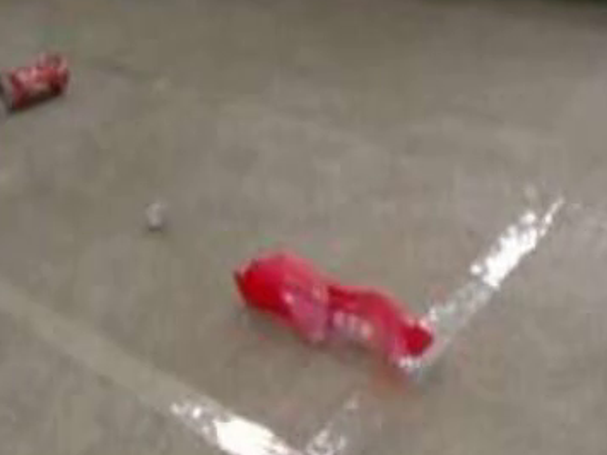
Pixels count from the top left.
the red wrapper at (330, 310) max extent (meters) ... 0.221
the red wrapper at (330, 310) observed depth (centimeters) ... 87.6
